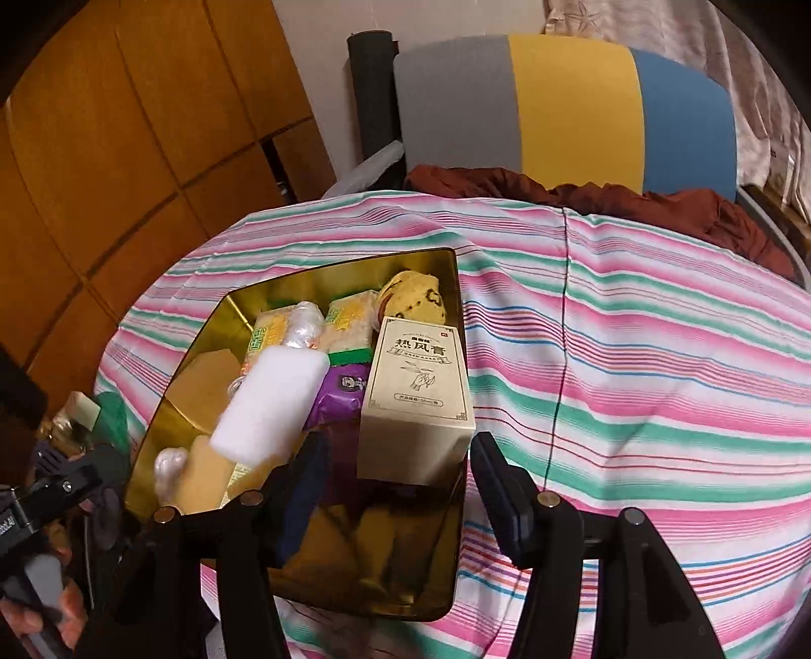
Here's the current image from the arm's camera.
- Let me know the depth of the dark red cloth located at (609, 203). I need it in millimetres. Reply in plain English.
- The distance between the lens and the dark red cloth located at (609, 203) is 339 millimetres.
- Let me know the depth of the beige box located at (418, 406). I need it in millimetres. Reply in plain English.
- The distance between the lens and the beige box located at (418, 406) is 120 millimetres.
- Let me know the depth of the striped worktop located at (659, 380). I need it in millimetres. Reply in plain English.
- The distance between the lens and the striped worktop located at (659, 380) is 184 millimetres.
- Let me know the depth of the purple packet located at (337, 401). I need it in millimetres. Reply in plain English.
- The distance between the lens and the purple packet located at (337, 401) is 217 millimetres.
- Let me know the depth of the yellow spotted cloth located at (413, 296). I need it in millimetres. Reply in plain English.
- The distance between the lens and the yellow spotted cloth located at (413, 296) is 235 millimetres.
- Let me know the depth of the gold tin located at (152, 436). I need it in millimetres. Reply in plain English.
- The distance between the lens and the gold tin located at (152, 436) is 217 millimetres.
